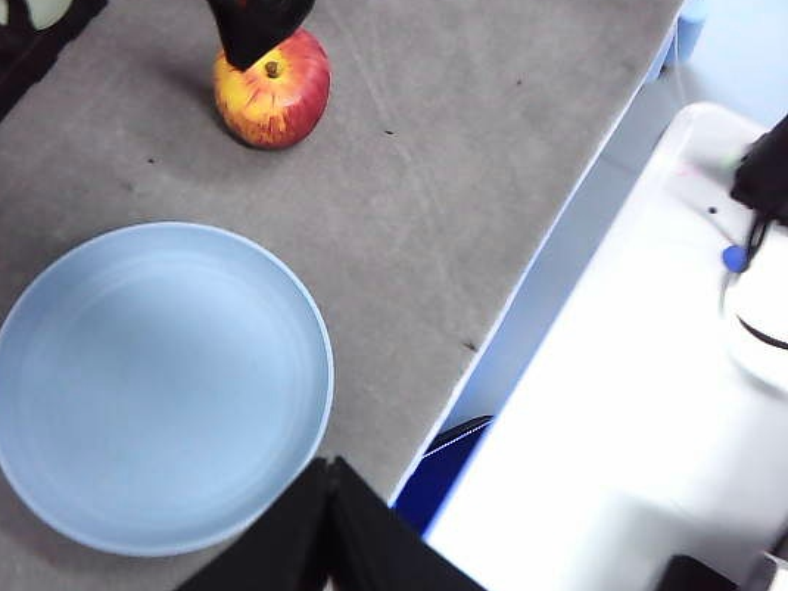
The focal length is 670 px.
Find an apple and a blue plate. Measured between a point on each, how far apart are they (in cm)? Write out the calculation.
Apple: pixel (273, 103), depth ≈ 41.7 cm
Blue plate: pixel (161, 373), depth ≈ 41.1 cm
Offset across the image ≈ 18.1 cm
Depth offset = 41.7 - 41.1 = 0.6 cm
Straight-line distance = √(offset across the image² + depth offset²) = √(18.1² + 0.6²) = 18.1 cm
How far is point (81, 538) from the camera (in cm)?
36.5
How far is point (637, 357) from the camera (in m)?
0.428
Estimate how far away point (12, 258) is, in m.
0.436
